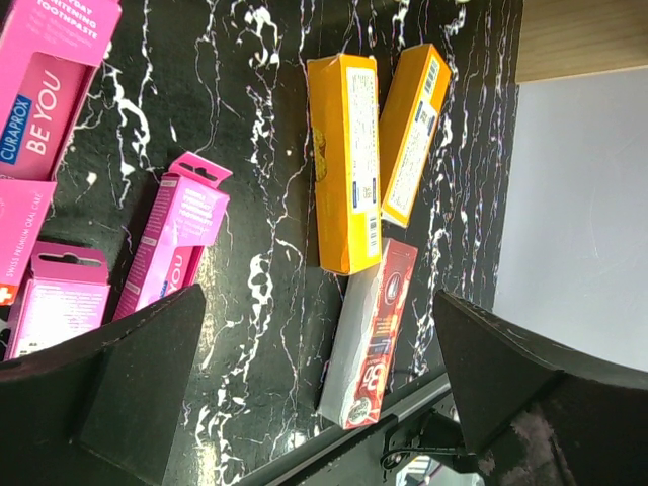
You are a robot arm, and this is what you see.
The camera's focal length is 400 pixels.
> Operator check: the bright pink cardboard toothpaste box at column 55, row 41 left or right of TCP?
left
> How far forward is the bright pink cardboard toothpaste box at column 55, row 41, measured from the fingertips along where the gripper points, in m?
0.108 m
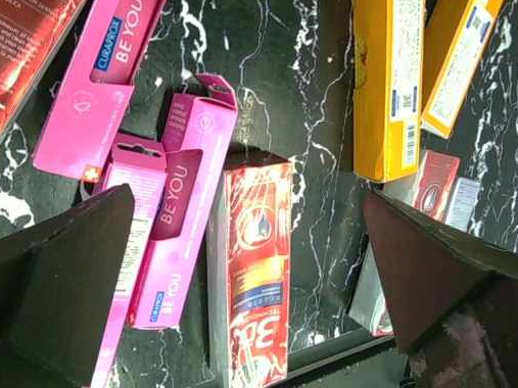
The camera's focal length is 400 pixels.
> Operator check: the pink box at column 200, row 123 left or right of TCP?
left
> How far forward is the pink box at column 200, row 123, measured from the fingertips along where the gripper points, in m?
0.096 m
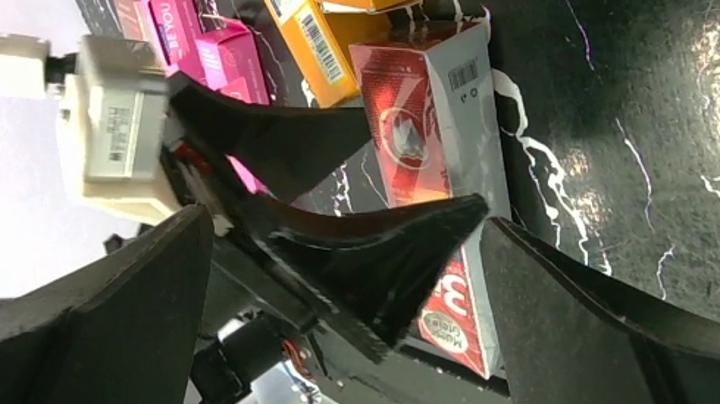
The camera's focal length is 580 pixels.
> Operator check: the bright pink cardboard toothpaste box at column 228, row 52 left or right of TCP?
left
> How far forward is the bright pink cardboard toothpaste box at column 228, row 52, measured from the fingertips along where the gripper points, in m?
0.266 m
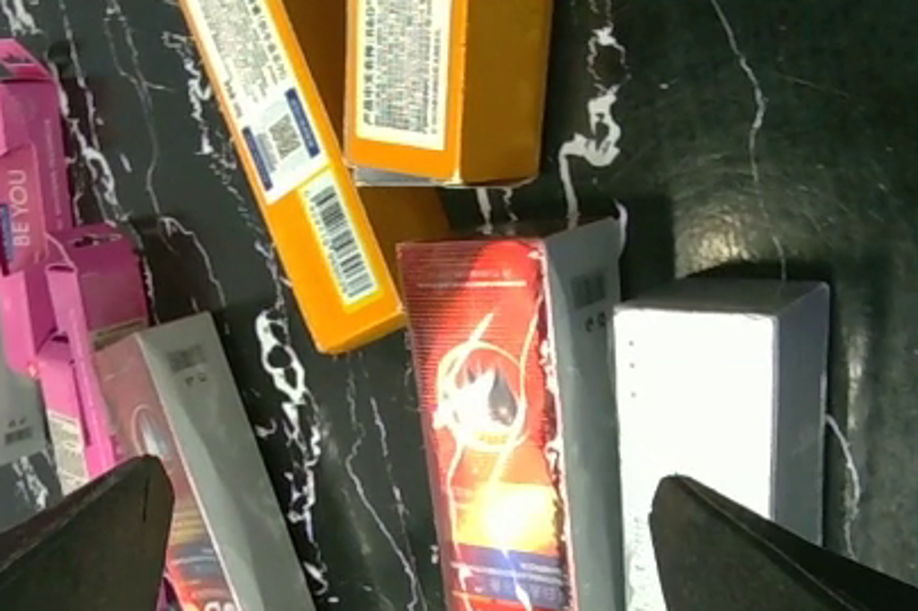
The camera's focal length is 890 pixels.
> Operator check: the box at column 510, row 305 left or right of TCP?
right
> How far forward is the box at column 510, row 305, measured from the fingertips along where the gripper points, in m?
0.099 m
